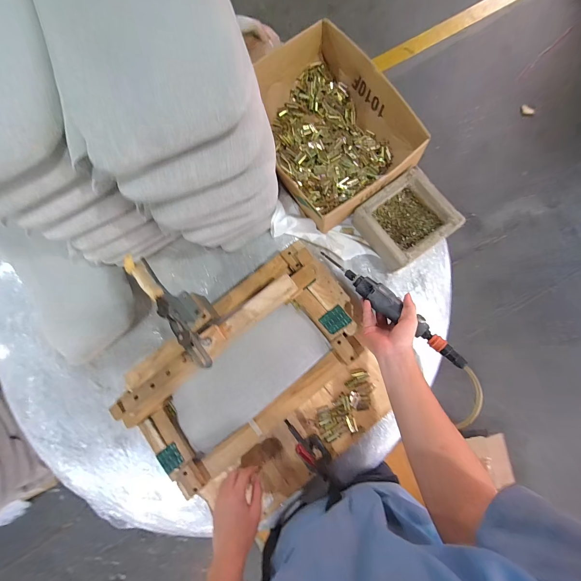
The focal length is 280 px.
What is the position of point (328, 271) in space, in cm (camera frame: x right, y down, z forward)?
(9.0, -4.5, 65.5)

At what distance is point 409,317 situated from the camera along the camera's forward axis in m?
0.521

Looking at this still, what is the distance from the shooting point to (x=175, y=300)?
0.568 meters

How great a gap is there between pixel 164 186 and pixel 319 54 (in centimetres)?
63.6

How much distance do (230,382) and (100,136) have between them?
1.533 feet

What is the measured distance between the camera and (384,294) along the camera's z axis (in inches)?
22.56

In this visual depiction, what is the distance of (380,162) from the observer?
26.47 inches

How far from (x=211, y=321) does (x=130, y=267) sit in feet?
0.599

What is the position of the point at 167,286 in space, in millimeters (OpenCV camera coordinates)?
(-308, -10, 689)

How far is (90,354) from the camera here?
680 millimetres

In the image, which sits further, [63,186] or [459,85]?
[459,85]

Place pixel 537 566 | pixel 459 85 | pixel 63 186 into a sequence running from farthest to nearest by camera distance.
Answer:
pixel 459 85 > pixel 63 186 > pixel 537 566

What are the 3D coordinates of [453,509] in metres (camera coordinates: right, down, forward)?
(0.210, 0.283, 0.357)

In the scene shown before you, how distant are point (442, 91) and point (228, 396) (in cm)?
210.9

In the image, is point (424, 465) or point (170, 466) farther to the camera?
point (170, 466)

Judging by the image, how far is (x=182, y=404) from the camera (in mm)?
598

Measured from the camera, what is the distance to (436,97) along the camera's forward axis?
1718 millimetres

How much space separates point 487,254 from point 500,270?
0.114 meters

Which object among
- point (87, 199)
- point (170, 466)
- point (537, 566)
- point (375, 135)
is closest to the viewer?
point (537, 566)

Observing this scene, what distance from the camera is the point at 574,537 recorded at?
21.8 cm

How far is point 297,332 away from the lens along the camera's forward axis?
23.58 inches

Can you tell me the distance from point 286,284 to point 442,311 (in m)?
0.375

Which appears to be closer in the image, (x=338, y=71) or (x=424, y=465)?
(x=424, y=465)
